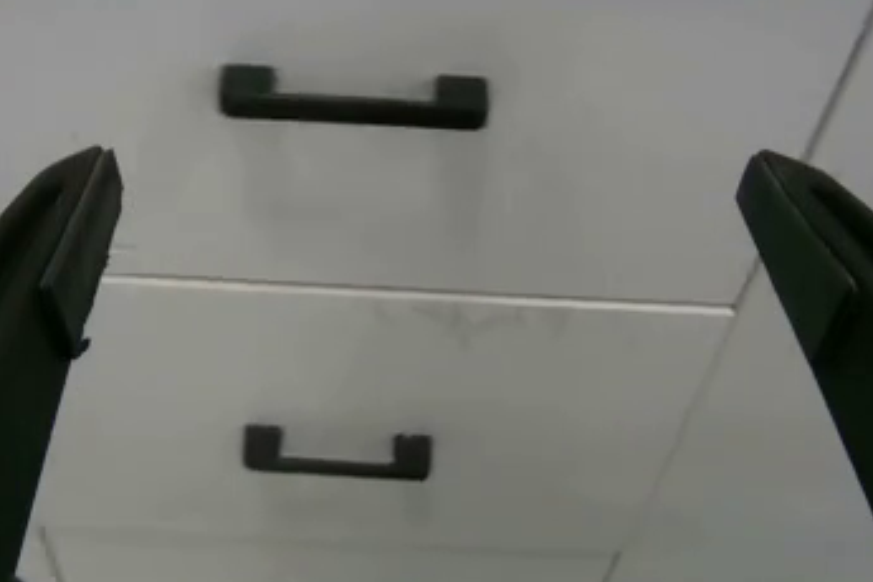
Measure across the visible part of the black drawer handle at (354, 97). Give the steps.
Physical size ~ 9.6 cm
Opposite edges: (218, 90), (488, 104)
Apparent size = sqrt((488 - 218)**2 + (104 - 90)**2) = 270 px
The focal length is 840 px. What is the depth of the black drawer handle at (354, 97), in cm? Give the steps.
Distance from the camera = focal length * physical size / apparent size = 840 * 9.6 / 270 = 29.9 cm
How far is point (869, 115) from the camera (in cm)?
32.1
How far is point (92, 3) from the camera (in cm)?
29.2
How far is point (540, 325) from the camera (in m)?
0.387
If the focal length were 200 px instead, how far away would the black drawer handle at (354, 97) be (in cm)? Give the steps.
Distance from the camera = focal length * physical size / apparent size = 200 * 9.6 / 270 = 7.1 cm
